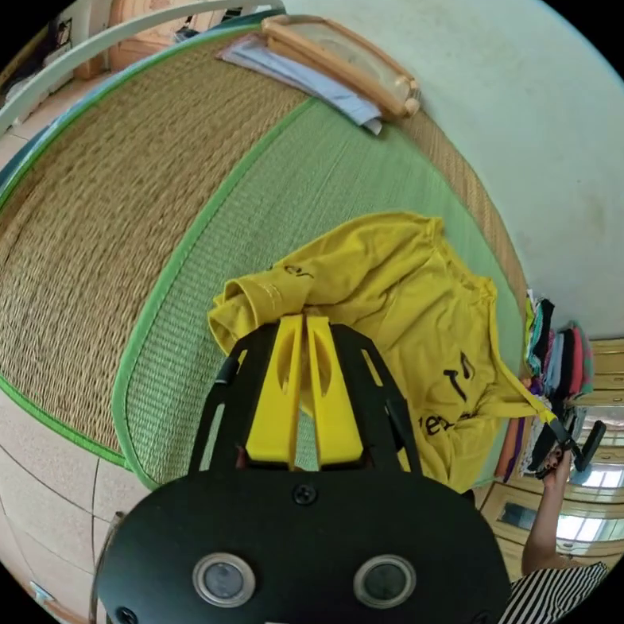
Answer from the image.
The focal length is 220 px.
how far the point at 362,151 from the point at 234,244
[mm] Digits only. 249
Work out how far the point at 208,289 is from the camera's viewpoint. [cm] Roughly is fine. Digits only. 17
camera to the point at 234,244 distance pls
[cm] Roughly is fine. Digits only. 19
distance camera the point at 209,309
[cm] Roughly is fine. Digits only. 17
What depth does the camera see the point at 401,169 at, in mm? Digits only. 322
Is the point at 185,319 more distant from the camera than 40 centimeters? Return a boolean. false
